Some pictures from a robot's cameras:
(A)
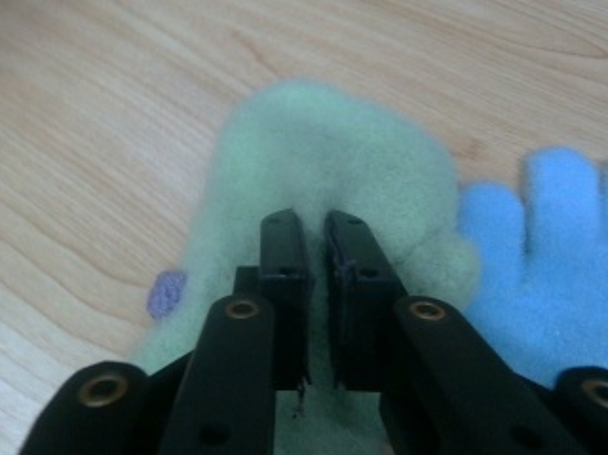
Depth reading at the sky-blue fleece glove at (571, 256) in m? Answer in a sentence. The estimated depth of the sky-blue fleece glove at (571, 256) from the camera is 0.118m.
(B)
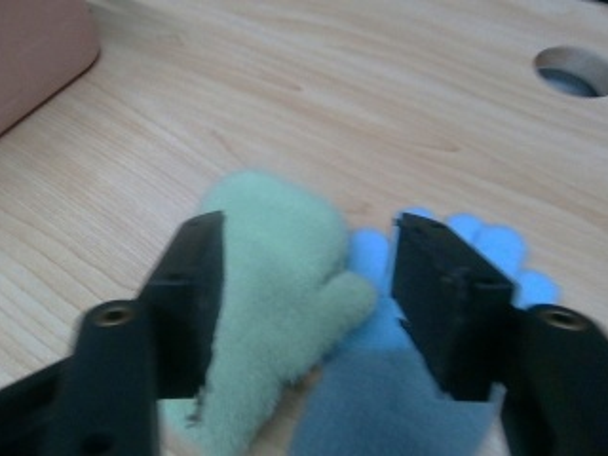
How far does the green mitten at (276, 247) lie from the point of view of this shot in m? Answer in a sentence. The distance between the lens and the green mitten at (276, 247) is 0.168m.
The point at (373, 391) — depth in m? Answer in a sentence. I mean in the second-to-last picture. The camera is separated from the point at (373, 391) by 0.078m.
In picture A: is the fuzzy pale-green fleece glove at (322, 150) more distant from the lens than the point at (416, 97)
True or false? false
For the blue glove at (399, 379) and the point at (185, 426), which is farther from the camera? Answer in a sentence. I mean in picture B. Of the blue glove at (399, 379) and the point at (185, 426), the one with the larger depth is the blue glove at (399, 379).
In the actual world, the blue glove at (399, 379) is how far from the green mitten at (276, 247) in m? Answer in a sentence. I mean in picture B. Measured point to point, the blue glove at (399, 379) and the green mitten at (276, 247) are 0.068m apart.
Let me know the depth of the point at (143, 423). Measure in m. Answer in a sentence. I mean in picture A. The distance from the camera to the point at (143, 423) is 0.051m.
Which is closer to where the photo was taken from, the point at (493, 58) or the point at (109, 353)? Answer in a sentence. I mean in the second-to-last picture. When the point at (493, 58) and the point at (109, 353) are compared by distance to the camera, the closer is the point at (109, 353).
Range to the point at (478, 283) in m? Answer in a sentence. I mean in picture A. Measured from the camera, the point at (478, 283) is 0.104m away.
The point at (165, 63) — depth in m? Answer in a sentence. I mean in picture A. The range from the camera to the point at (165, 63) is 0.147m.
